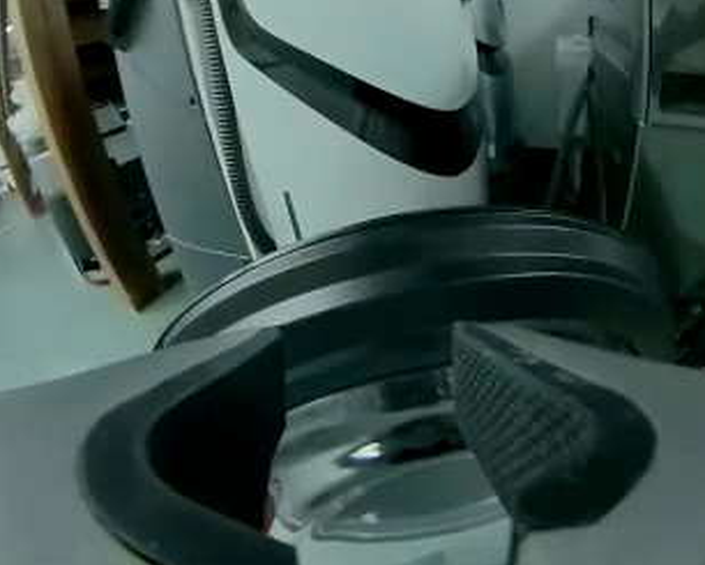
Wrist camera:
* **3D distance between the point at column 590, row 296 and the point at column 190, row 167 (cm):** 62.0
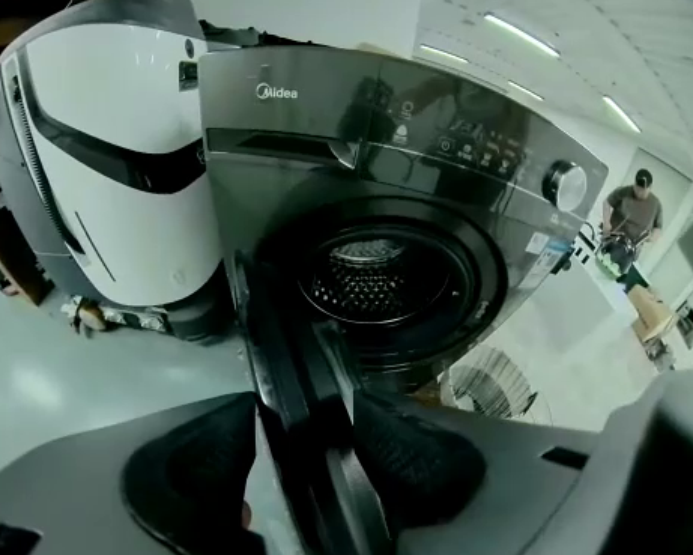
* **3D distance between the point at column 142, row 318 and the point at column 160, row 291 (cm):** 26.4
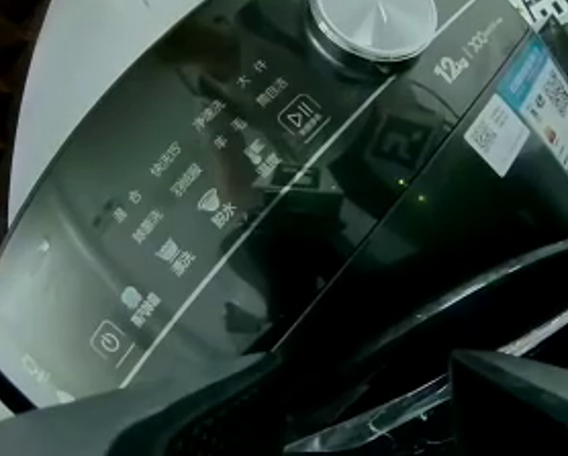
* **3D distance between the point at column 519, row 78 and the point at column 505, row 164 (cm):** 6.3
